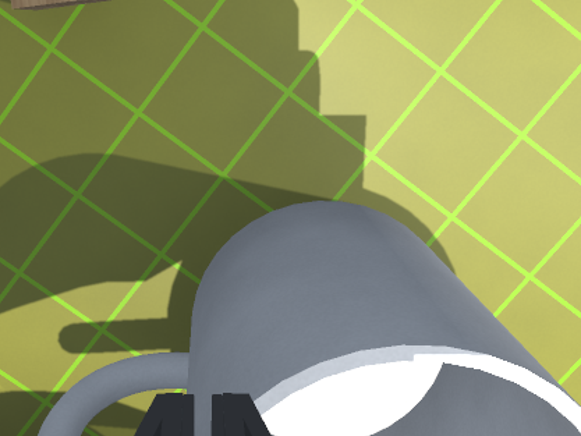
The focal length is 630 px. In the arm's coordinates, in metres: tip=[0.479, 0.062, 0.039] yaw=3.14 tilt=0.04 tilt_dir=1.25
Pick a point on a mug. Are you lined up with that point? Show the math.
Mug: pixel (335, 318)
Spot straight below the gripper: (207, 218)
Error right in the image ≈ 0.025 m
Error up in the image ≈ 0.004 m
Image right, in the arm's axes = (cos(yaw), sin(yaw)) = (cos(3.14), sin(3.14)) = (-1.000, 0.002)
Image up, in the arm's axes = (-sin(yaw), cos(yaw)) = (-0.002, -1.000)
Move = error right × image right + error up × image up = 0.025 × (-1.000, 0.002) + 0.004 × (-0.002, -1.000) = (-0.025, -0.004) m
Target = tip + move = (0.479, 0.062) + (-0.025, -0.004) = (0.454, 0.058) m
Length of the move = √((-0.025)² + (-0.004)²) = 0.025 m
Lined up (within 0.02 m)? 0.025 ≥ 0.02, so no
